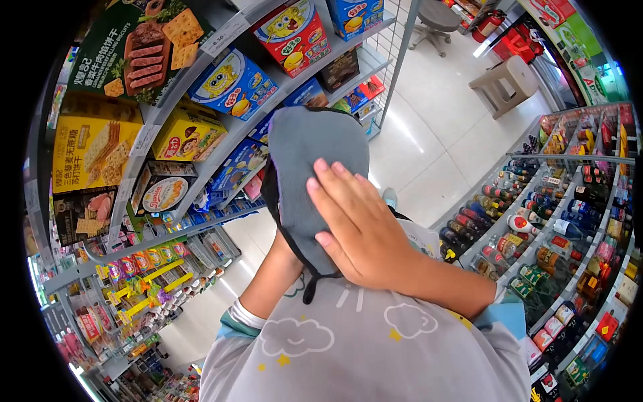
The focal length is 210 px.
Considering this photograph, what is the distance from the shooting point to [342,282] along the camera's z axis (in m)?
0.28

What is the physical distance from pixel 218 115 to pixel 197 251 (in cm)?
129.7

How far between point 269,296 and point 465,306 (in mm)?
304

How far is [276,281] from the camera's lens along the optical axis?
10.87 inches

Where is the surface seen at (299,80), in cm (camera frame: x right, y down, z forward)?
(-6.9, -22.5, 32.9)

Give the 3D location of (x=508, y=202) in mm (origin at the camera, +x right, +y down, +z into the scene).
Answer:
(1255, 6, 1111)

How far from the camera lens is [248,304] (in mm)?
294

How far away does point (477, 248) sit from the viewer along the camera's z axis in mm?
940

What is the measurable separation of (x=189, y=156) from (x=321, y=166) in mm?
289

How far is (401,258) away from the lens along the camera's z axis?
228 mm

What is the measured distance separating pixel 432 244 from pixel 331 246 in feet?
1.15

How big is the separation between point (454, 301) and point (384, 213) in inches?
6.84

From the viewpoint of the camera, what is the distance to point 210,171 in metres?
0.38

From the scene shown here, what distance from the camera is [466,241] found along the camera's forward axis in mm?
1092

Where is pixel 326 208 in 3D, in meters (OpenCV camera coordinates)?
(-0.011, 0.007, 0.210)

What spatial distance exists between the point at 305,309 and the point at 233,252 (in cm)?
152.5

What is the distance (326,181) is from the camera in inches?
8.19

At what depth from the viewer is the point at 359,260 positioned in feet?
0.72
